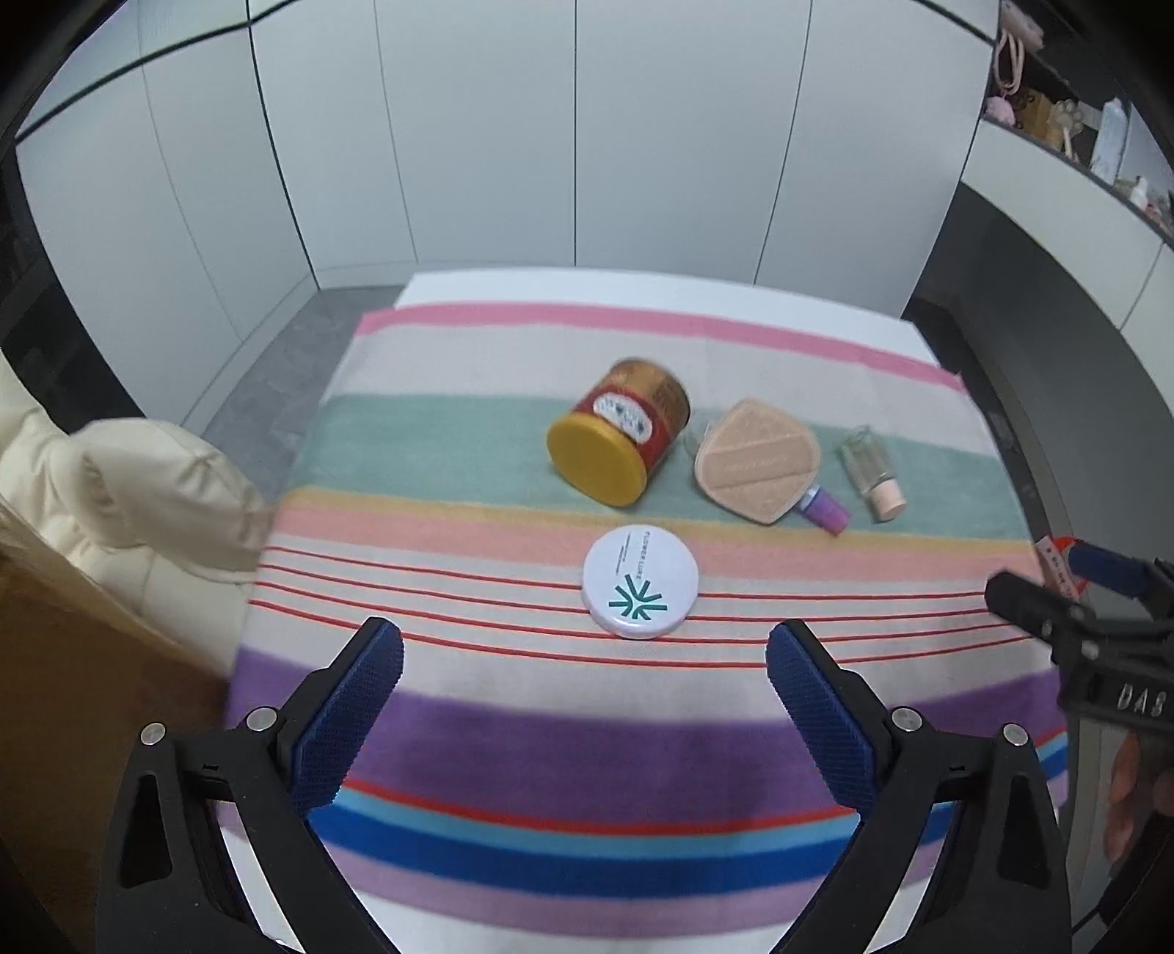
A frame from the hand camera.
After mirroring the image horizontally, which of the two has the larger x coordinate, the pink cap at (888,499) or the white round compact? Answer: the white round compact
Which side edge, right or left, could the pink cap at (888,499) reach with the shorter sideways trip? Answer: right
